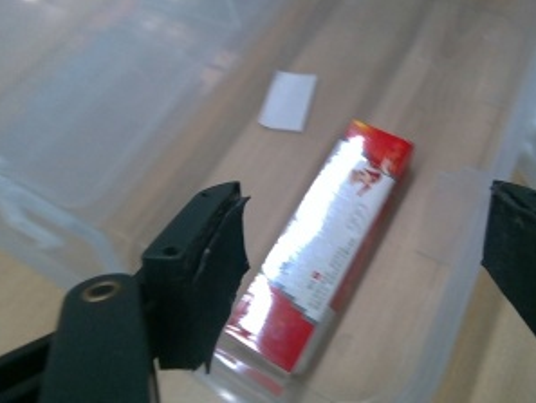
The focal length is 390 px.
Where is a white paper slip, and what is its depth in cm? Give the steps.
Position in the image: (293, 87)
Edges: (268, 95), (309, 106)
Apparent span = √((309 − 268)² + (106 − 95)²) = 42 px
Actual span ≈ 3.2 cm
Distance from the camera = focal length × actual span / apparent span = 390 × 3.2 / 42 = 29.7 cm
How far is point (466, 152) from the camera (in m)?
0.26
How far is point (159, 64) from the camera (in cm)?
32.6
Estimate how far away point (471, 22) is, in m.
0.32
